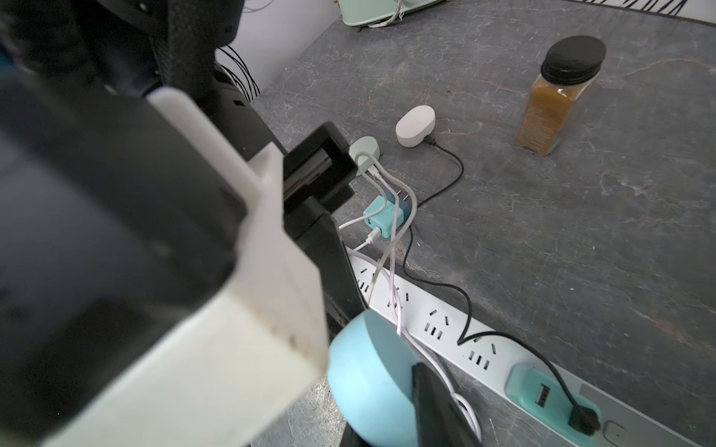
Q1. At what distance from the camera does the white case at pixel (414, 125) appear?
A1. ~39.0 cm

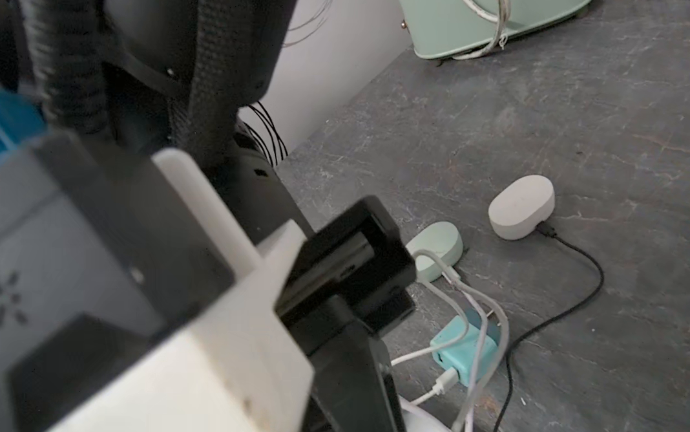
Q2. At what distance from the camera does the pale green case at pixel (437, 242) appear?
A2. ~40.0 cm

